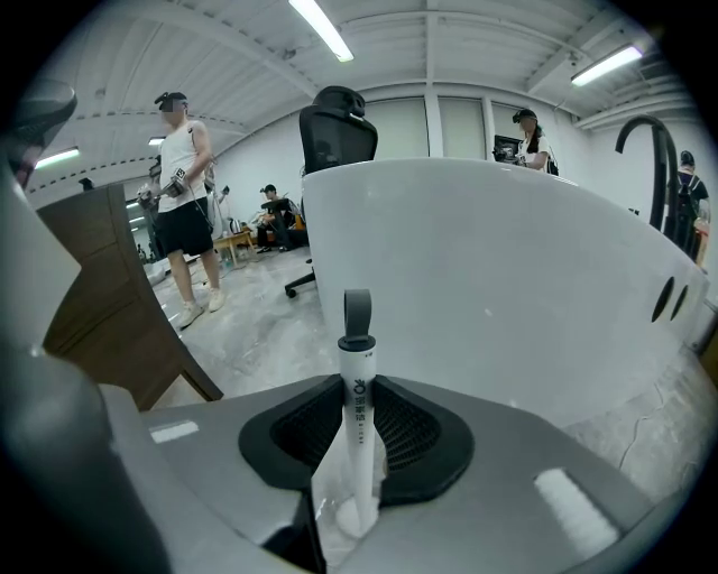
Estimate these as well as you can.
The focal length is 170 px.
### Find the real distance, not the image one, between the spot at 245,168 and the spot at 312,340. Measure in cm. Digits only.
441.5

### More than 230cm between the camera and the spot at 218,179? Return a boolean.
True

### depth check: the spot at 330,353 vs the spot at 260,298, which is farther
spot at 260,298

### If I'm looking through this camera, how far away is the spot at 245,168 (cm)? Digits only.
293.4

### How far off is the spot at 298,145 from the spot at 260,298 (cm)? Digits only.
318.8

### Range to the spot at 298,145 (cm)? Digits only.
255.0

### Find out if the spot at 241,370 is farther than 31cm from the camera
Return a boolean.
True

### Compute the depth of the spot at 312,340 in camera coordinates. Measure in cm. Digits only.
73.1

